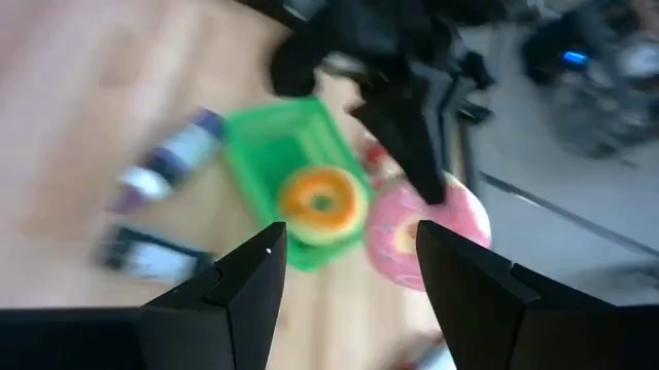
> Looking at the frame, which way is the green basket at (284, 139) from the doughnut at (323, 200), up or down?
Up
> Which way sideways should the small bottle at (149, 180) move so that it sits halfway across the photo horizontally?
Right
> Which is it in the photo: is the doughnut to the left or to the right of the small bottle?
Right
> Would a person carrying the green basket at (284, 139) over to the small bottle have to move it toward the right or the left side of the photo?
Left
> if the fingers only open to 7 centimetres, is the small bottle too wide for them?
Nope
